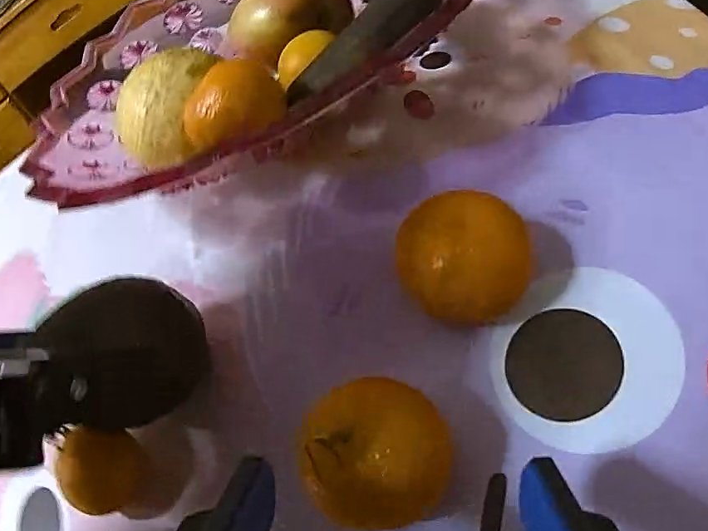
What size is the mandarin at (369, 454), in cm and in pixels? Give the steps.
True size: about 4.3 cm
Edge pixels: (297, 454), (454, 454)
Apparent size = 454 - 297 = 157 px
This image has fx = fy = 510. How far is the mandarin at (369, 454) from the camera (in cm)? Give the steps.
Depth = focal length * true size / apparent size = 510 * 4.3 / 157 = 14.0 cm
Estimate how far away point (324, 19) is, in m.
0.225
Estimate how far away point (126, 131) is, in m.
0.187
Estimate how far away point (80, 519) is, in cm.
18.3
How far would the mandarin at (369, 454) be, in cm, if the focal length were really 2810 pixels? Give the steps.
Depth = focal length * true size / apparent size = 2810 * 4.3 / 157 = 77.0 cm
